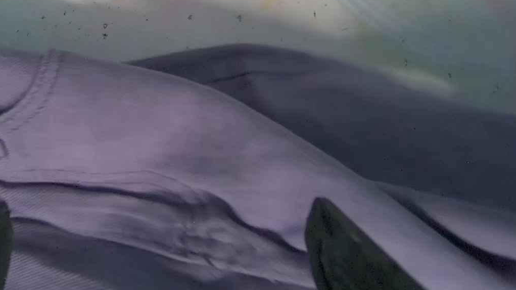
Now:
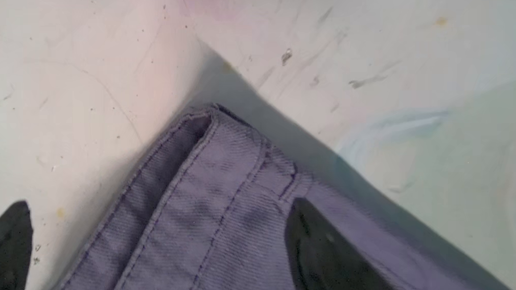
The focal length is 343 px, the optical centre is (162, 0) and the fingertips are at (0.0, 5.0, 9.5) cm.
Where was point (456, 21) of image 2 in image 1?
out of view
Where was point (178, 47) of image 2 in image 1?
out of view
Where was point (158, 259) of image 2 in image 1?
[196, 27]
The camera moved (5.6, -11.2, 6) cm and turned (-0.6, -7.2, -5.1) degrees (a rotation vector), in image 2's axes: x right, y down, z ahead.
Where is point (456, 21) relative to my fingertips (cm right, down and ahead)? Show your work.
Same point in image 1: out of view, so can't triangulate
Depth ≈ 19.9 cm
Right of the camera = (x - centre x) × depth / focal length = (456 - 162) × 19.9 / 343 = 17.1 cm
Down from the camera = (y - centre y) × depth / focal length = (21 - 0) × 19.9 / 343 = 1.2 cm
From the fingertips = (right, down, depth) - fingertips = (17.1, 1.2, 19.9) - (0.0, 5.0, 9.5) = (17.1, -3.8, 10.4) cm
Is that point where the fingertips would close? no
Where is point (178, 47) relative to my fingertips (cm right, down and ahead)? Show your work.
Same point in image 1: out of view, so can't triangulate
Depth ≈ 18.9 cm
Right of the camera = (x - centre x) × depth / focal length = (178 - 162) × 18.9 / 343 = 0.9 cm
Down from the camera = (y - centre y) × depth / focal length = (47 - 0) × 18.9 / 343 = 2.6 cm
From the fingertips = (right, down, depth) - fingertips = (0.9, 2.6, 18.9) - (0.0, 5.0, 9.5) = (0.9, -2.4, 9.4) cm
Is that point where the fingertips would close? no
